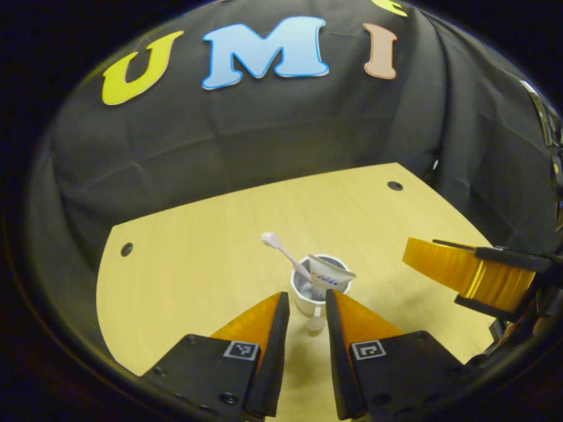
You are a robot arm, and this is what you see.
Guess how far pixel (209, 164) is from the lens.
529 millimeters
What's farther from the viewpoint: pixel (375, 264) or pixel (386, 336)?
pixel (375, 264)
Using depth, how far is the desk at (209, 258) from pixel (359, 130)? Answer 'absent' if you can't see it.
609 millimeters
